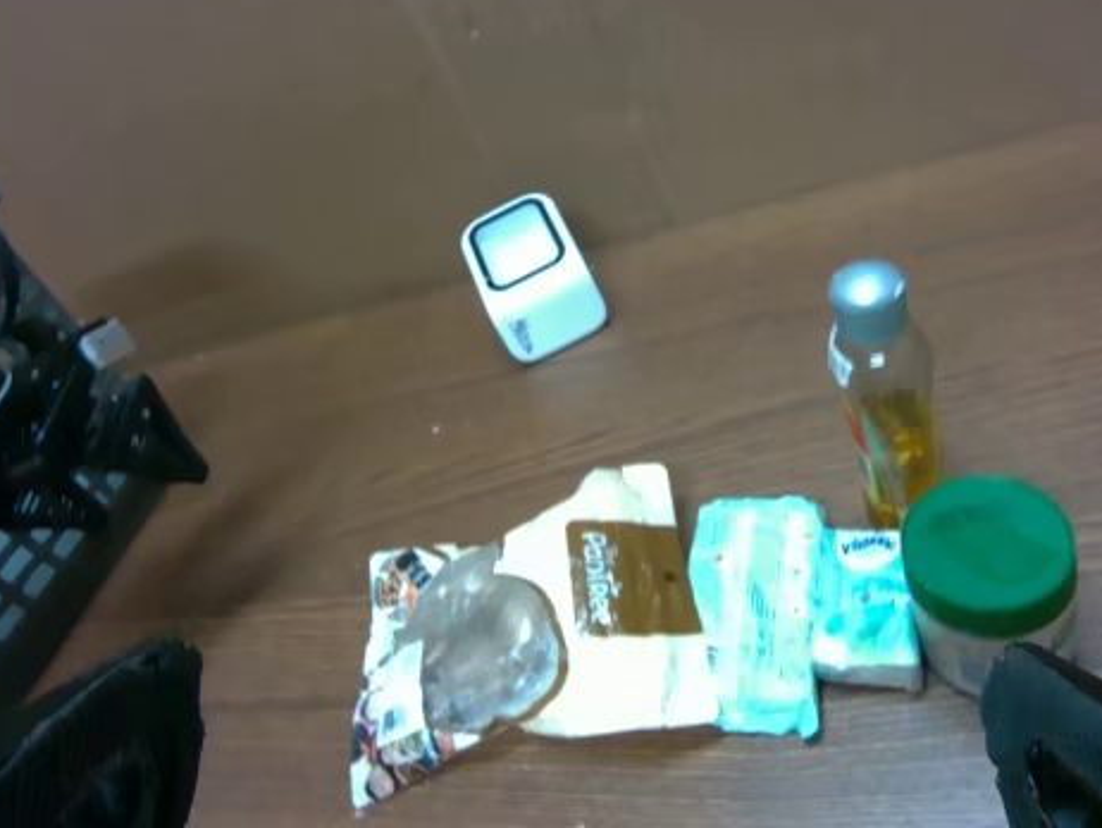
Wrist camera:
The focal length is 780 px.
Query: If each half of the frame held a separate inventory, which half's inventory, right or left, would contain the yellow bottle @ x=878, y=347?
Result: right
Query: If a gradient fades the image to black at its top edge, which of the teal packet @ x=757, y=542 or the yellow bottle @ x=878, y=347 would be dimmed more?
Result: the yellow bottle
